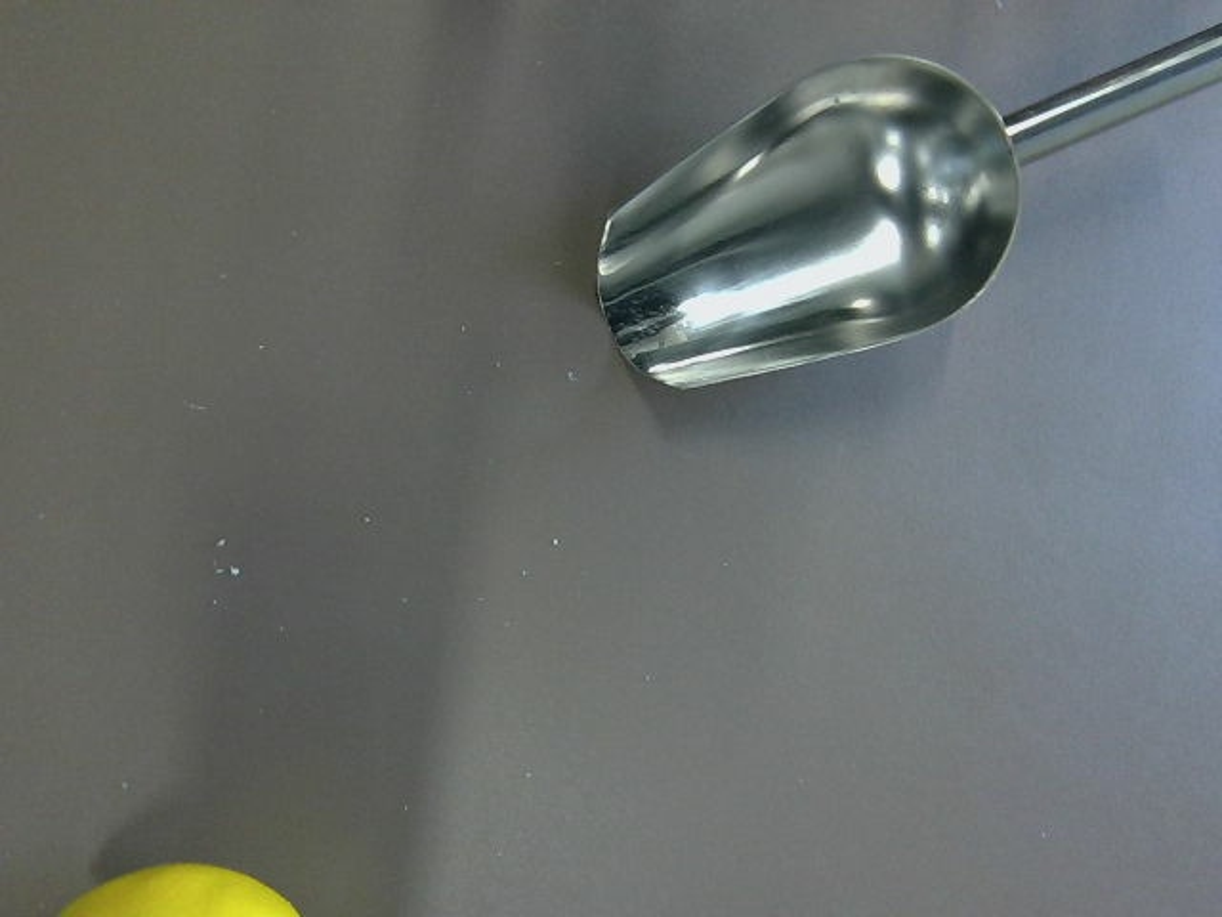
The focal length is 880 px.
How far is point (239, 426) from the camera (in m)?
0.33
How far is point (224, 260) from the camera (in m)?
0.33
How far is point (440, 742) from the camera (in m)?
0.33
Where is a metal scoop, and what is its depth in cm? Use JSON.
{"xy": [846, 218], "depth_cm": 31.1}
